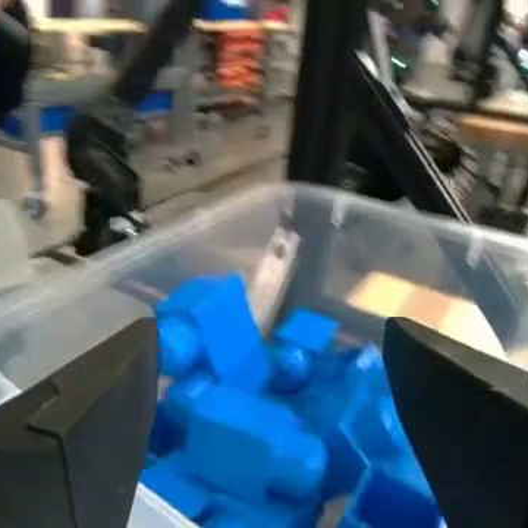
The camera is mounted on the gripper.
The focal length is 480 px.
1. From fingertips to the block at (209,332), what's the distance? Tell me briefly.
5.0 inches, roughly.
